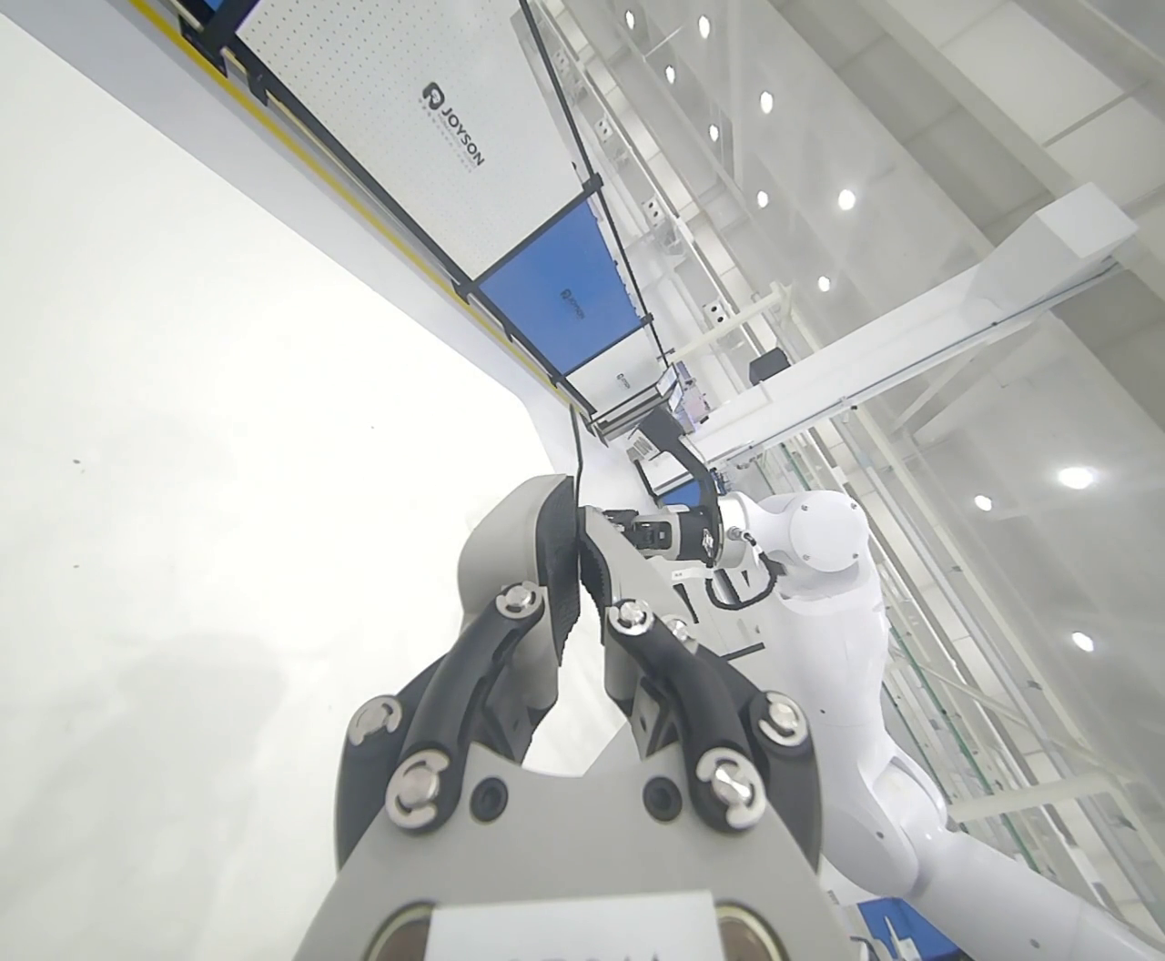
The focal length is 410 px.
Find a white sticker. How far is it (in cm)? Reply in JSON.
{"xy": [641, 925], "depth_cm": 4.8}
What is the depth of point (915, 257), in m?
3.156
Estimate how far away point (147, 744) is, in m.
0.158
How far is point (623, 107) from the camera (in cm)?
456.3
